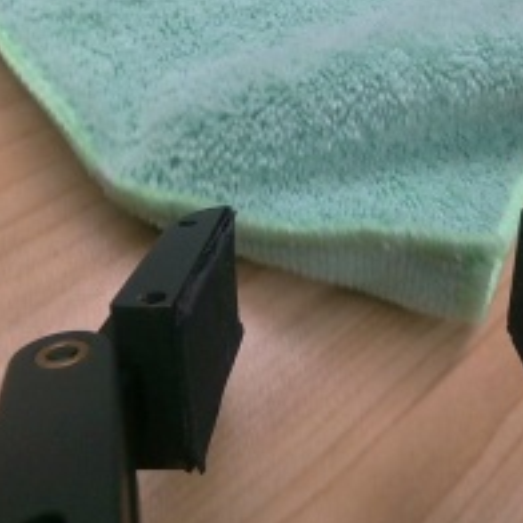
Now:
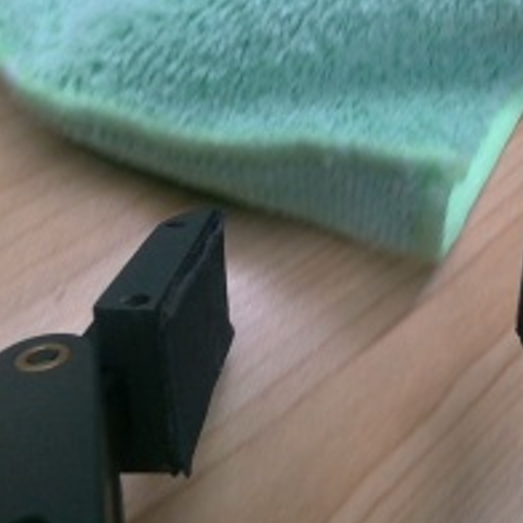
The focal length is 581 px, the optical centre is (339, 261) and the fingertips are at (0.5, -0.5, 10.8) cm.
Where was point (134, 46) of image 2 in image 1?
[206, 143]
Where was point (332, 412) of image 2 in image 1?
[388, 459]
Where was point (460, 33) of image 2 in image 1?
[483, 112]
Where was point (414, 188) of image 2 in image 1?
[462, 267]
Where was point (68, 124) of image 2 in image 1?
[154, 216]
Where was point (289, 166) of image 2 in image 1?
[350, 250]
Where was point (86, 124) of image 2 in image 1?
[170, 215]
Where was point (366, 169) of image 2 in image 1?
[419, 252]
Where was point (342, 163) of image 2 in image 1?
[398, 247]
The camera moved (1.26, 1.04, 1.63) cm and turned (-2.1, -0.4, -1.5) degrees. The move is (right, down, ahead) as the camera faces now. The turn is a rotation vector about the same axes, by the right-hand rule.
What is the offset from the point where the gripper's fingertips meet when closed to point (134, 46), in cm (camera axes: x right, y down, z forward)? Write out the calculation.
Match in image 1: (206, 143)
Lens distortion: small
Corrected for the turn = (206, 143) rotated by (2.1, 0.4, 1.5) degrees = (213, 117)
Shift in x = 213 - 134 = 79 px
Pixels from centre = 213 - 339 = -126 px
Depth = (focal length * move right - pixels from centre * move ahead) / shift = (581 * 1.26 - (-126) * 1.63) / 79 = (732.06 - (-205.38)) / 79 = 937.44 / 79 = 11.9 cm
Right of the camera = (x - centre x) * depth / focal length = (134 - 339) * 11.9 / 581 = -4.2 cm
Down from the camera = (y - centre y) * depth / focal length = (46 - 261) * 11.9 / 581 = -4.4 cm
Offset = (right, down, depth) - fingertips = (-4.2, -4.4, 11.9) - (0.5, -0.5, 10.8) = (-4.7, -3.9, 1.1) cm
Between the fingers? no
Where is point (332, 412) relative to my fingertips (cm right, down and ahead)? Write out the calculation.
Match in image 1: (388, 459)
Lens distortion: small
Corrected for the turn = (388, 459) rotated by (2.1, 0.4, 1.5) degrees = (387, 437)
Shift in x = 387 - 332 = 55 px
Pixels from centre = 387 - 339 = 48 px
Depth = (focal length * move right - pixels from centre * move ahead) / shift = (581 * 1.26 - 48 * 1.63) / 55 = (732.06 - 78.24) / 55 = 653.82 / 55 = 11.9 cm
Right of the camera = (x - centre x) * depth / focal length = (332 - 339) * 11.9 / 581 = -0.1 cm
Down from the camera = (y - centre y) * depth / focal length = (412 - 261) * 11.9 / 581 = 3.1 cm
Offset = (right, down, depth) - fingertips = (-0.1, 3.1, 11.9) - (0.5, -0.5, 10.8) = (-0.6, 3.6, 1.1) cm
Between the fingers? no
